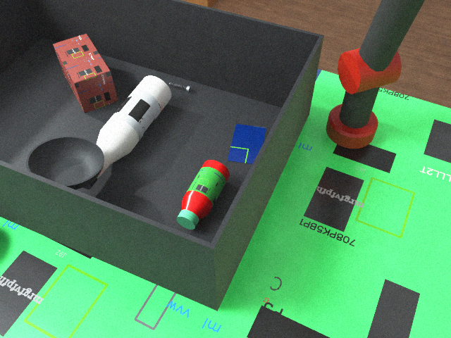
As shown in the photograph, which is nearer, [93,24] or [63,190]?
[63,190]

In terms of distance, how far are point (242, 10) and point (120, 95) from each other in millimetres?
1923

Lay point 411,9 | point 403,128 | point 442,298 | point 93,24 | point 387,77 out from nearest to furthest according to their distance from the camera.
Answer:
point 411,9
point 442,298
point 387,77
point 403,128
point 93,24

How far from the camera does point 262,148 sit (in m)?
0.555

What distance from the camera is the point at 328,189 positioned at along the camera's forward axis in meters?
0.725

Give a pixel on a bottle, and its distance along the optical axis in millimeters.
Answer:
(202,193), 665 millimeters

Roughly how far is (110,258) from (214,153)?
250mm

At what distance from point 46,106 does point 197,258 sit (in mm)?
504

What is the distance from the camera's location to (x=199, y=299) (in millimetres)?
600

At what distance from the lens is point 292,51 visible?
73.4cm

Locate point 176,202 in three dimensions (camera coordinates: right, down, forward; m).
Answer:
(-0.076, 0.052, 0.708)

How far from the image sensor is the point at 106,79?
804 mm

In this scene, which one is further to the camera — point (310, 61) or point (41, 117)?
point (41, 117)

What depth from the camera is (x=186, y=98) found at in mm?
855

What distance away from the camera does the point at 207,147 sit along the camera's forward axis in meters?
0.778

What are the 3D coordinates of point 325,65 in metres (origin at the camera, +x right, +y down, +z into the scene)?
(0.506, -0.520, 2.291)

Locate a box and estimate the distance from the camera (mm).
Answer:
[86,72], 792 mm

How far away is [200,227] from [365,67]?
0.334 meters

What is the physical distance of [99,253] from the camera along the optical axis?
629mm
